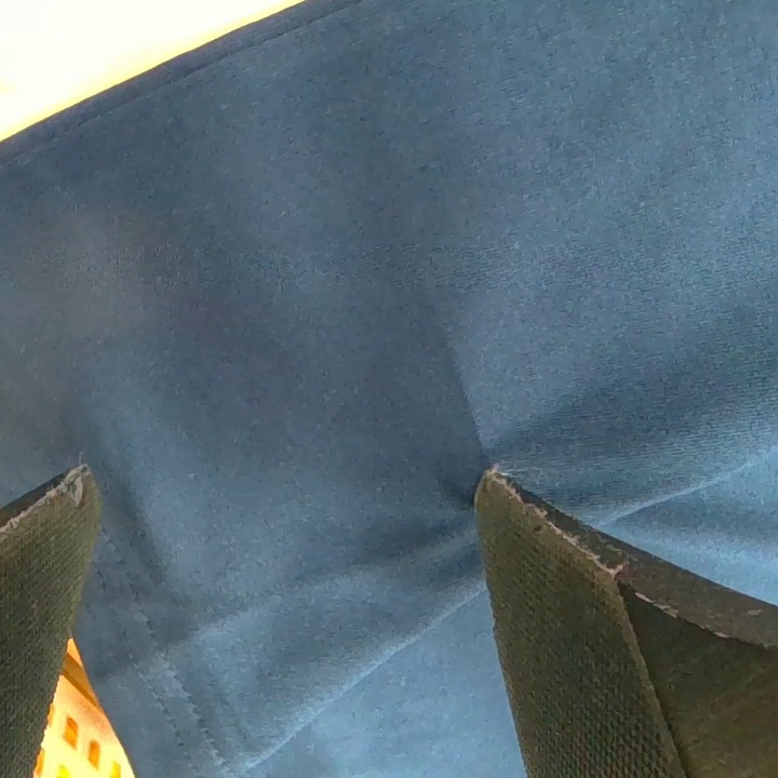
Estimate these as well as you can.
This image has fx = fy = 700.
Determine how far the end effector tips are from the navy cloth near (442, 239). I estimate 6.0 cm.
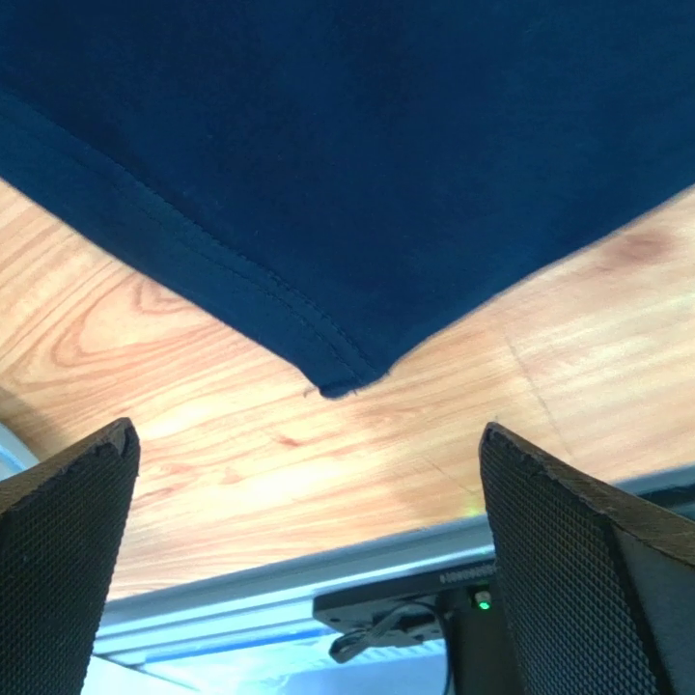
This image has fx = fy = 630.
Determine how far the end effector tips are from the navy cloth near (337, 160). I estimate 6.3 cm.
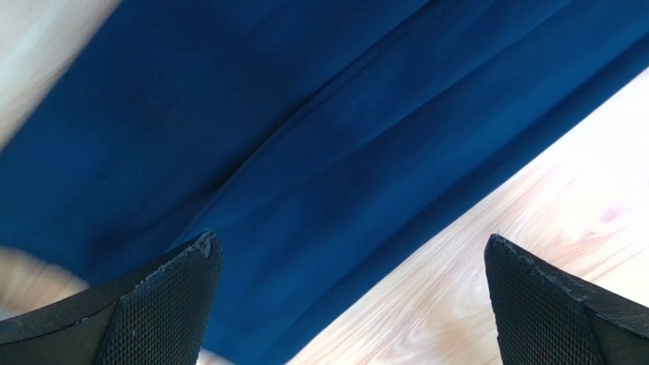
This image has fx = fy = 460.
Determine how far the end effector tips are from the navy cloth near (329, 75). I estimate 7.9 cm.
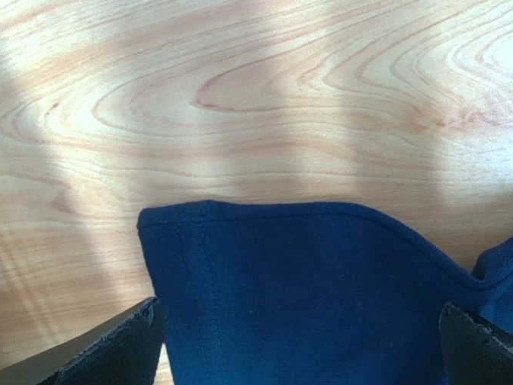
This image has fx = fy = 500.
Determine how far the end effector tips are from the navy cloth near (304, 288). I estimate 0.8 cm.
